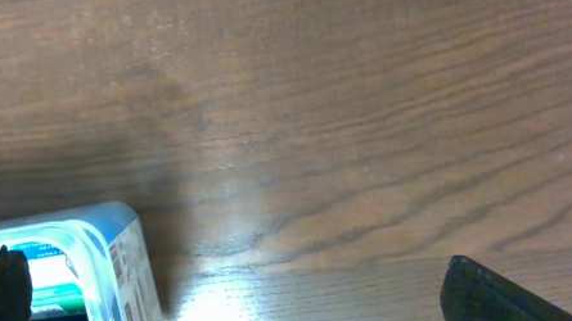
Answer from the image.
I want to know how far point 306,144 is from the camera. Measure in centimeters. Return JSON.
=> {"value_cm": 26.3}
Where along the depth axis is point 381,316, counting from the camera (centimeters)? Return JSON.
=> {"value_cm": 27.8}
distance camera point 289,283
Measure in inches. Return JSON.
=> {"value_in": 10.8}
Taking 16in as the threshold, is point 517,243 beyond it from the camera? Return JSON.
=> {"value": false}
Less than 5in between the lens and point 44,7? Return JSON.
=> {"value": false}
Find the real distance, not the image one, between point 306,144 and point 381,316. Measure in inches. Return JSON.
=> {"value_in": 4.7}
